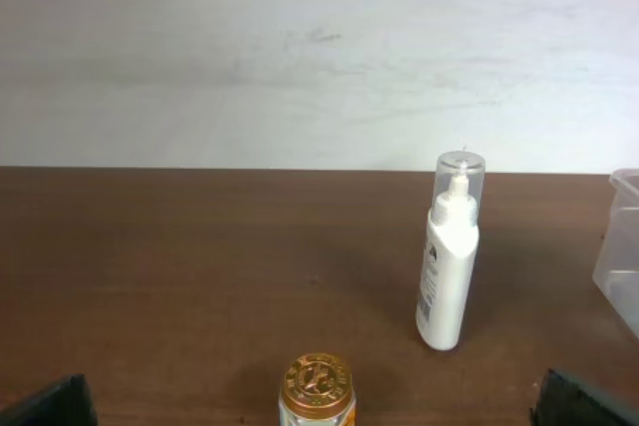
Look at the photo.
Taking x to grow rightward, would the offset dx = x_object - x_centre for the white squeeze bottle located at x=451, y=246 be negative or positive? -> Positive
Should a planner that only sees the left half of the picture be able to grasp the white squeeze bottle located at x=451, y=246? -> No
